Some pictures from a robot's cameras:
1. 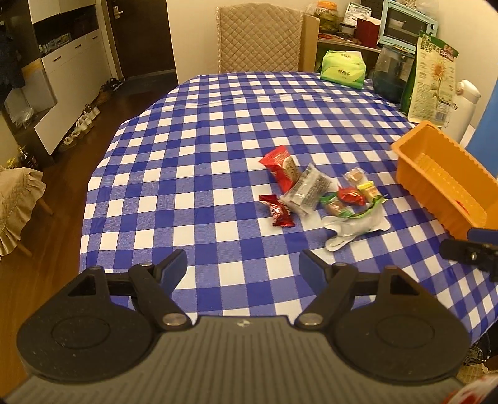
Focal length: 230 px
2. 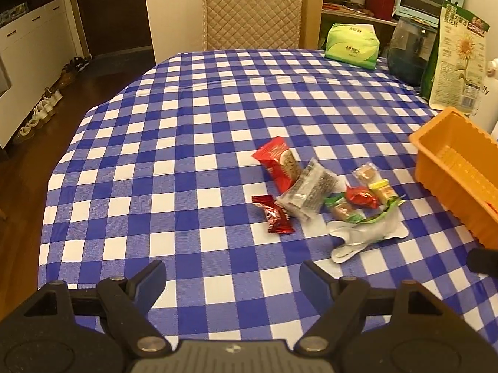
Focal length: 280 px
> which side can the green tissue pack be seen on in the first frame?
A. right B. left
A. right
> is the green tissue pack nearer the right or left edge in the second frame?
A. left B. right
B. right
